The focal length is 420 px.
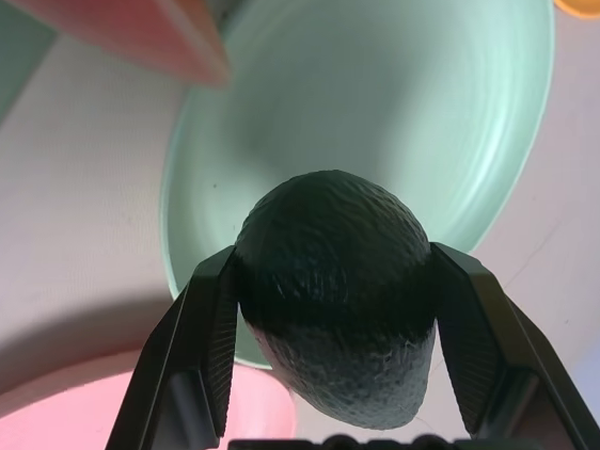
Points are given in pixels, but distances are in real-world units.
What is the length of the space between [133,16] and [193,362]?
0.321ft

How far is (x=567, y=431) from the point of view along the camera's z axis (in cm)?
6.6

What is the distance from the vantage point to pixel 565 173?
0.29 metres

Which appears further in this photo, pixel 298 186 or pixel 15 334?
pixel 15 334

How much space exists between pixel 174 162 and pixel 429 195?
136 millimetres

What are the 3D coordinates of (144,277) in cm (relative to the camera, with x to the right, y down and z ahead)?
(-6.1, 2.1, 16.6)

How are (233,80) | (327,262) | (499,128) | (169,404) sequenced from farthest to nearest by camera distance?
1. (499,128)
2. (233,80)
3. (327,262)
4. (169,404)

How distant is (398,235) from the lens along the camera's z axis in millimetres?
105

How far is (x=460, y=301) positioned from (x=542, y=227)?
260 millimetres

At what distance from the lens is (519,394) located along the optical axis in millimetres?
77

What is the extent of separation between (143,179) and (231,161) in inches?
1.24

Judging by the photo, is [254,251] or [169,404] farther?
[254,251]

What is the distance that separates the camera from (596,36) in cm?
22.8

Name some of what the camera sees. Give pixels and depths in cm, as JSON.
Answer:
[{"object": "dark green oval toy avocado", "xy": [336, 294], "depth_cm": 9.8}]

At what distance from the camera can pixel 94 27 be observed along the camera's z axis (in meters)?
0.12

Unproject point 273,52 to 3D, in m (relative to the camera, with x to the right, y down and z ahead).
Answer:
(-0.009, -0.059, 0.143)

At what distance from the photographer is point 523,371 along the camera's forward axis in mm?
75

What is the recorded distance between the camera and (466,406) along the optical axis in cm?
9.3
